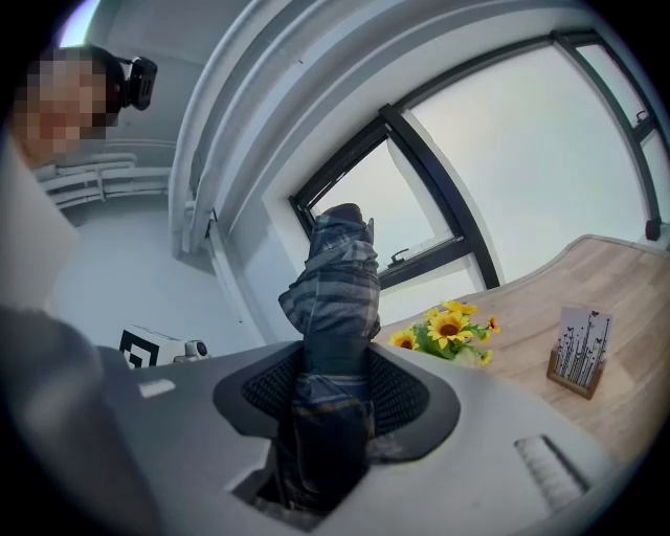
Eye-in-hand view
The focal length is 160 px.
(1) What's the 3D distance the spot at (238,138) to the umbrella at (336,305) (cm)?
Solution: Approximately 102.8 cm
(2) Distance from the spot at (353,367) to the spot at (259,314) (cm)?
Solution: Approximately 159.5 cm
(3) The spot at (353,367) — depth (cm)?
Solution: Approximately 8.2 cm
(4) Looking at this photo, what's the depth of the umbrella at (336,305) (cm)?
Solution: Approximately 9.1 cm
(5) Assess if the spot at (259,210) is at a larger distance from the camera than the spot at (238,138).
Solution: Yes
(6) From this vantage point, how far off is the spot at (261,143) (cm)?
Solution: Approximately 79.5 cm
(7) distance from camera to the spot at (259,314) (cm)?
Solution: Approximately 141.5 cm
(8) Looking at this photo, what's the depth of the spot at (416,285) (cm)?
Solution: Approximately 89.6 cm
